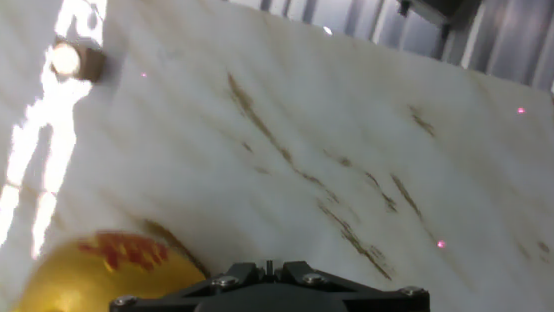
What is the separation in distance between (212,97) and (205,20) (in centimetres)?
7.1

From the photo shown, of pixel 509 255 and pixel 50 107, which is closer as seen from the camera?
pixel 509 255

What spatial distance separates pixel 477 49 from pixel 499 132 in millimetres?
75

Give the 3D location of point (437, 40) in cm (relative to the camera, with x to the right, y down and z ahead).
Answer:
(14.2, -10.3, 39.9)

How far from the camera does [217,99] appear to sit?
41.7 cm

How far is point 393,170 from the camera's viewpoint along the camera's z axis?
40.7 centimetres

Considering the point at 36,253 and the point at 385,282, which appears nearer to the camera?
the point at 385,282

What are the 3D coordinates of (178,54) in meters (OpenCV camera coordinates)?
(-0.091, -0.094, 0.417)

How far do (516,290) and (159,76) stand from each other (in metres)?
0.376

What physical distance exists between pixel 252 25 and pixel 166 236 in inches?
8.40

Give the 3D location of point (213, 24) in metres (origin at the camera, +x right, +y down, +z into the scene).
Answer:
(-0.058, -0.121, 0.413)

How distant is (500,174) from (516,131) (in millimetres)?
40

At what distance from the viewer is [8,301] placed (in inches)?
17.76

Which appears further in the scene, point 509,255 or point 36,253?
point 36,253

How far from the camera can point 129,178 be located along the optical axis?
43.0 cm

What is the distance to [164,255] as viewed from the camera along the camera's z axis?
369 mm

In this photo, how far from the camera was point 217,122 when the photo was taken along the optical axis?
0.419 meters

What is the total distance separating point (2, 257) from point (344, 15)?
0.402 meters

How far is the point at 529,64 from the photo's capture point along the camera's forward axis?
393mm

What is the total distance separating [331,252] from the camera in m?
0.418

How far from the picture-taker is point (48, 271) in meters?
0.336
